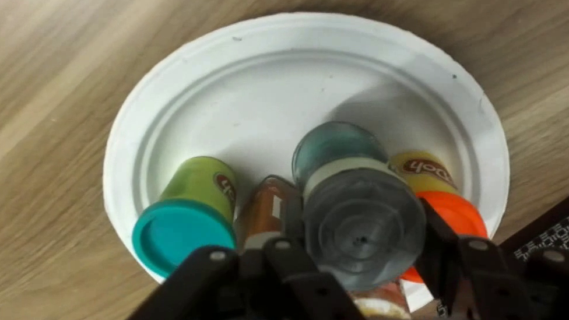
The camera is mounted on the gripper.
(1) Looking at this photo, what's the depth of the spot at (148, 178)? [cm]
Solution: 23.7 cm.
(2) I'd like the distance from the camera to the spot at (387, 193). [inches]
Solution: 5.6 in.
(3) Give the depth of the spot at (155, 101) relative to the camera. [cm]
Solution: 20.5 cm.
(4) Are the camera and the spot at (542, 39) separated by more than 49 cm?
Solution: No.
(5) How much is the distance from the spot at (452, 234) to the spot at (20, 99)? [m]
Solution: 0.225 m.
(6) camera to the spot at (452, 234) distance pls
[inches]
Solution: 5.3 in.
